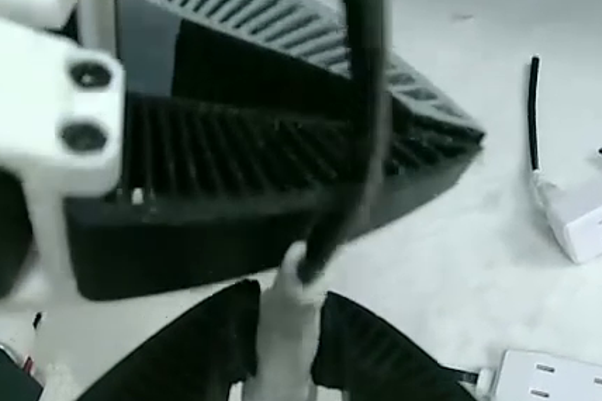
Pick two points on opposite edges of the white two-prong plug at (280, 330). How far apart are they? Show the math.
Actual span ≈ 1.2 cm
Endpoints: (257, 328), (320, 334)
Apparent span = sqrt((320 - 257)^2 + (334 - 328)^2) = 63 px
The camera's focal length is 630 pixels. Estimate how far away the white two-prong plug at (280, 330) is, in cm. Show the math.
Depth = focal length * actual span / apparent span = 630 * 1.2 / 63 = 12.0 cm
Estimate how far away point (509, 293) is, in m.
0.31
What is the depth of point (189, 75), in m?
0.10
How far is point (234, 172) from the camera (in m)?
0.08
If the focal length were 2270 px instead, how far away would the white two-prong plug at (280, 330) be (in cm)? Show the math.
Depth = focal length * actual span / apparent span = 2270 * 1.2 / 63 = 43.2 cm
